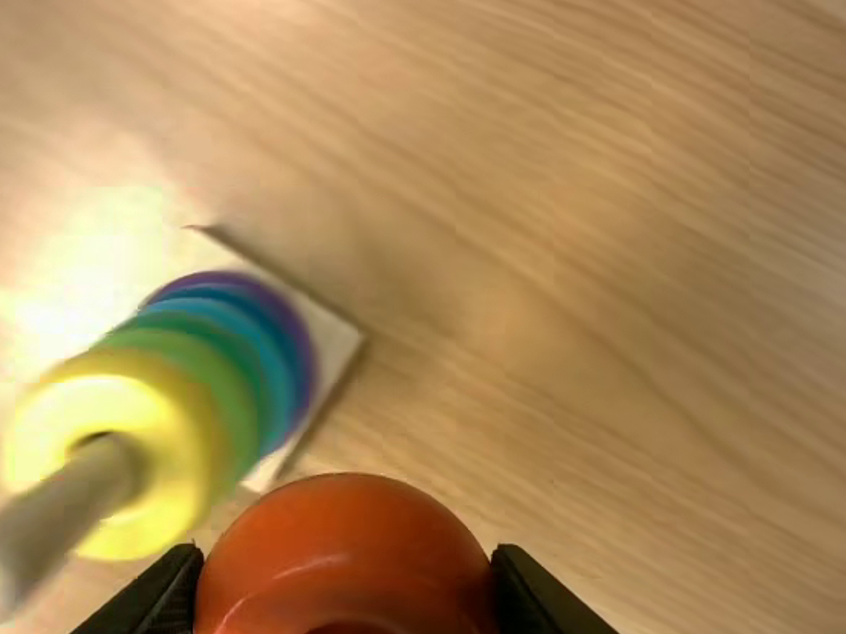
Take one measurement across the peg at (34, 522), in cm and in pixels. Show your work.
Actual size ~ 1.4 cm
Edges: (12, 499), (66, 557)
Size in the image = sqrt((66 - 12)**2 + (557 - 499)**2) = 79 px
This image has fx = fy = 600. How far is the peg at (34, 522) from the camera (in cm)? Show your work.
Distance from the camera = focal length * actual size / size in the image = 600 * 1.4 / 79 = 10.6 cm
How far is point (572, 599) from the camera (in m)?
0.073
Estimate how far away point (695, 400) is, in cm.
26.8
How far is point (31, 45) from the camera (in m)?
0.243
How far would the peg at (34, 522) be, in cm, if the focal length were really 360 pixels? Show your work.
Distance from the camera = focal length * actual size / size in the image = 360 * 1.4 / 79 = 6.4 cm
